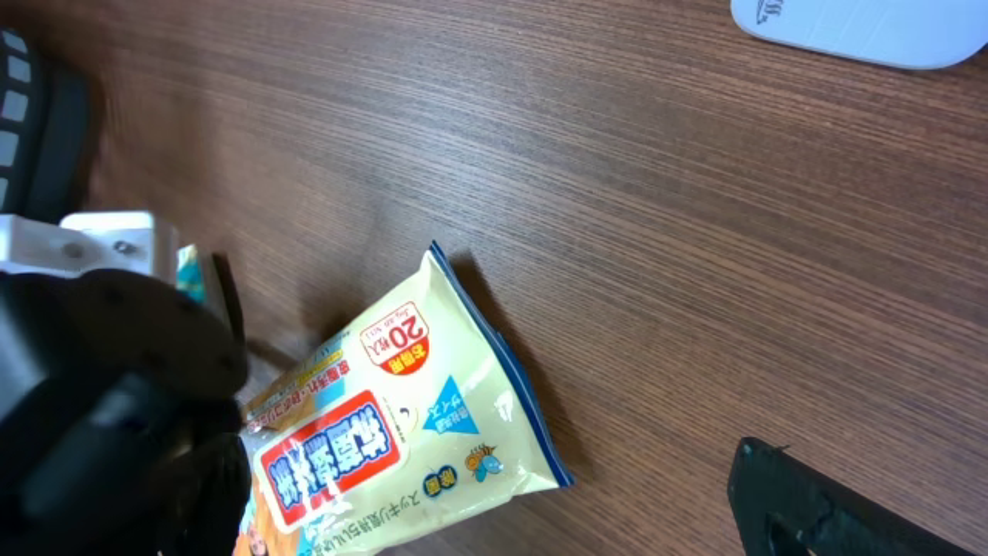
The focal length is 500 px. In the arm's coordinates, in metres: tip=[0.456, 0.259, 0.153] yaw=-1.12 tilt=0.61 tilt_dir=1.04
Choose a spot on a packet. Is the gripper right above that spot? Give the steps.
Packet: pixel (395, 437)
Where the gripper would land: (609, 369)
Gap right in the picture ≈ -0.107 m
Gap up in the picture ≈ -0.038 m
Picture right, in the arm's axes = (cos(yaw), sin(yaw)) = (cos(-1.12), sin(-1.12)) = (0.436, -0.900)
Picture up, in the arm's axes = (-sin(yaw), cos(yaw)) = (0.900, 0.436)
Move = gap right × picture right + gap up × picture up = -0.107 × (0.436, -0.900) + (-0.038) × (0.900, 0.436) = (-0.081, 0.080) m
New position = tip + move = (0.456, 0.259) + (-0.081, 0.080) = (0.375, 0.339) m
Length of the move = √((-0.081)² + 0.080²) = 0.114 m
Lined up (within 0.02 m)? 0.114 ≥ 0.02, so no
